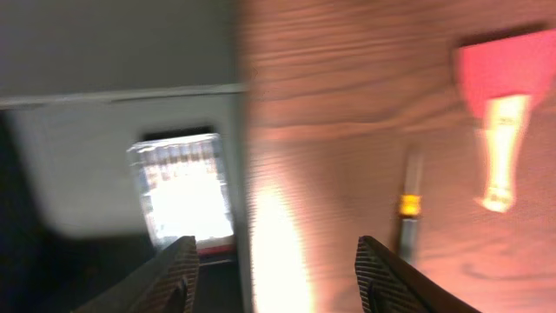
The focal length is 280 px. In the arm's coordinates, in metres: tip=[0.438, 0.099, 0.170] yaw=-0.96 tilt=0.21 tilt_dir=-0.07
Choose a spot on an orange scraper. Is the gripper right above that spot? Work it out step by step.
Orange scraper: at (506, 65)
Going straight down, the gripper lands at: (251, 141)
Error right in the image ≈ 0.239 m
Error up in the image ≈ 0.072 m
Image right, in the arm's axes = (cos(yaw), sin(yaw)) = (cos(-0.96), sin(-0.96)) = (0.574, -0.819)
Image up, in the arm's axes = (-sin(yaw), cos(yaw)) = (0.819, 0.574)
Move = error right × image right + error up × image up = 0.239 × (0.574, -0.819) + 0.072 × (0.819, 0.574) = (0.196, -0.154) m
New position = tip + move = (0.438, 0.099) + (0.196, -0.154) = (0.634, -0.055) m
Distance to move = √(0.196² + (-0.154)²) = 0.249 m
Lined up (within 0.02 m)? 0.249 ≥ 0.02, so no
